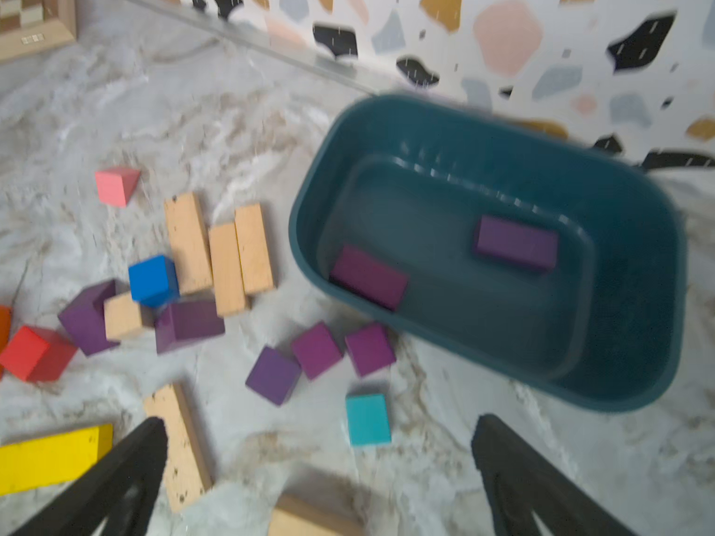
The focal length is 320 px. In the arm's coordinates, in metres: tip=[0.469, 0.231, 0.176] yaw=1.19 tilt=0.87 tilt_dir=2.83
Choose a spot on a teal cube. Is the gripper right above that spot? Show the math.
Teal cube: at (367, 408)
Going straight down, the gripper lands at: (338, 411)
Gap right in the image ≈ 0.020 m
Gap up in the image ≈ 0.003 m
Image right, in the arm's axes = (cos(yaw), sin(yaw)) = (cos(1.19), sin(1.19)) = (0.372, 0.928)
Image up, in the arm's axes = (-sin(yaw), cos(yaw)) = (-0.928, 0.372)
Move = gap right · image right + gap up · image up = 0.020 · (0.372, 0.928) + 0.003 · (-0.928, 0.372) = (0.005, 0.020) m
Target = tip + move = (0.469, 0.231) + (0.005, 0.020) = (0.474, 0.251) m
Distance to move = √(0.005² + 0.020²) = 0.021 m
Lined up (within 0.02 m)? 0.021 ≥ 0.02, so no
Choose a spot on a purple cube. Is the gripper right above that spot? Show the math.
Purple cube: at (361, 273)
Going straight down, the gripper lands at: (338, 411)
Gap right in the image ≈ 0.019 m
Gap up in the image ≈ 0.095 m
Image right, in the arm's axes = (cos(yaw), sin(yaw)) = (cos(1.19), sin(1.19)) = (0.372, 0.928)
Image up, in the arm's axes = (-sin(yaw), cos(yaw)) = (-0.928, 0.372)
Move = gap right · image right + gap up · image up = 0.019 · (0.372, 0.928) + 0.095 · (-0.928, 0.372) = (-0.081, 0.053) m
Target = tip + move = (0.469, 0.231) + (-0.081, 0.053) = (0.388, 0.284) m
Distance to move = √((-0.081)² + 0.053²) = 0.097 m
Lined up (within 0.02 m)? 0.097 ≥ 0.02, so no
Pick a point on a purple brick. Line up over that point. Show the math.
Purple brick: at (314, 347)
Going straight down, the gripper lands at: (338, 411)
Gap right in the image ≈ -0.016 m
Gap up in the image ≈ 0.040 m
Image right, in the arm's axes = (cos(yaw), sin(yaw)) = (cos(1.19), sin(1.19)) = (0.372, 0.928)
Image up, in the arm's axes = (-sin(yaw), cos(yaw)) = (-0.928, 0.372)
Move = gap right · image right + gap up · image up = -0.016 · (0.372, 0.928) + 0.040 · (-0.928, 0.372) = (-0.043, 0.000) m
Target = tip + move = (0.469, 0.231) + (-0.043, 0.000) = (0.426, 0.231) m
Distance to move = √((-0.043)² + 0.000²) = 0.043 m
Already lined up (within 0.02 m)? 0.043 ≥ 0.02, so no
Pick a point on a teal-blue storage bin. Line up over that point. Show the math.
Teal-blue storage bin: at (420, 166)
Going straight down, the gripper lands at: (338, 411)
Gap right in the image ≈ 0.077 m
Gap up in the image ≈ 0.195 m
Image right, in the arm's axes = (cos(yaw), sin(yaw)) = (cos(1.19), sin(1.19)) = (0.372, 0.928)
Image up, in the arm's axes = (-sin(yaw), cos(yaw)) = (-0.928, 0.372)
Move = gap right · image right + gap up · image up = 0.077 · (0.372, 0.928) + 0.195 · (-0.928, 0.372) = (-0.152, 0.144) m
Target = tip + move = (0.469, 0.231) + (-0.152, 0.144) = (0.317, 0.375) m
Distance to move = √((-0.152)² + 0.144²) = 0.209 m
Already lined up (within 0.02 m)? 0.209 ≥ 0.02, so no
